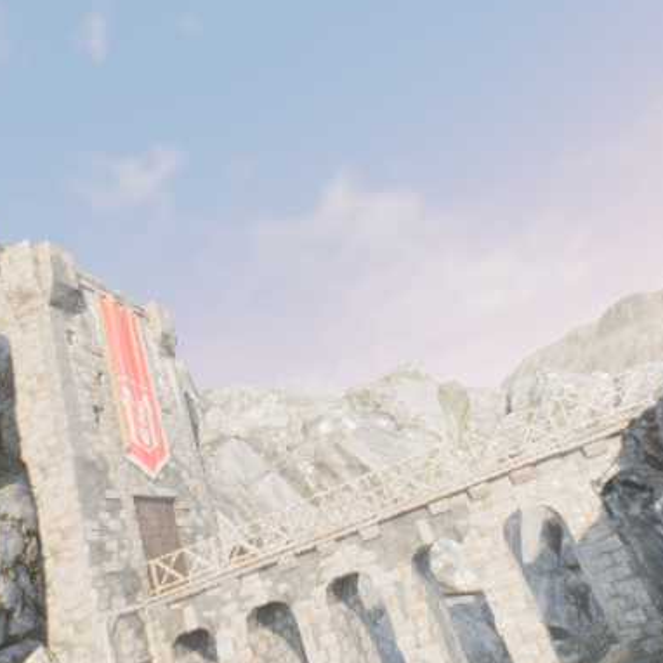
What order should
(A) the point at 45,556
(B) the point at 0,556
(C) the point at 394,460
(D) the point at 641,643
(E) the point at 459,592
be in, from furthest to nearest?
1. (C) the point at 394,460
2. (E) the point at 459,592
3. (A) the point at 45,556
4. (B) the point at 0,556
5. (D) the point at 641,643

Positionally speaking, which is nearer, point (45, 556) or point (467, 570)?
point (45, 556)

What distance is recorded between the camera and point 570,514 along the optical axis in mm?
16417

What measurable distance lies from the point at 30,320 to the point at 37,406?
372cm

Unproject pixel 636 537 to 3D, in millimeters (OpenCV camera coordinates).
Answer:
(10294, 7027, 18966)

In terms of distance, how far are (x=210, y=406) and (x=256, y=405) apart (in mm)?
3208

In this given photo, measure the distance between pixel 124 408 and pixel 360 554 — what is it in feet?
39.2

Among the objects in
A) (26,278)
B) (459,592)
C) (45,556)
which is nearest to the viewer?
(45,556)

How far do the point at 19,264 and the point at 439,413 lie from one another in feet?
92.7

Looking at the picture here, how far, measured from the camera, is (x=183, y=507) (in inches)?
961

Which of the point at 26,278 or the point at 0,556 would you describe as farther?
the point at 26,278

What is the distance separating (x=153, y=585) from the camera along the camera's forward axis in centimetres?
2073

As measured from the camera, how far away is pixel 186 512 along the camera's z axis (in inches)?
970

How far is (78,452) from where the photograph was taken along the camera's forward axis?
19.8 m

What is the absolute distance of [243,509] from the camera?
30218 millimetres

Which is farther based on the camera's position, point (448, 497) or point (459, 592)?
point (459, 592)

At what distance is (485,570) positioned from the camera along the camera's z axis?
16.6 meters

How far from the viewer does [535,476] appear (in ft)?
55.8

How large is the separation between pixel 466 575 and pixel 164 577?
16776mm

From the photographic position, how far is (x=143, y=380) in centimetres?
2582

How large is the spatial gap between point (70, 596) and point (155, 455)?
7155 mm

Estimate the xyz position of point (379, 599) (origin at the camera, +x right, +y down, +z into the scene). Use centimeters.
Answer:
(253, 1448, 2951)

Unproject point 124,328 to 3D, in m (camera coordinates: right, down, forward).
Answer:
(-9.91, -0.05, 26.17)
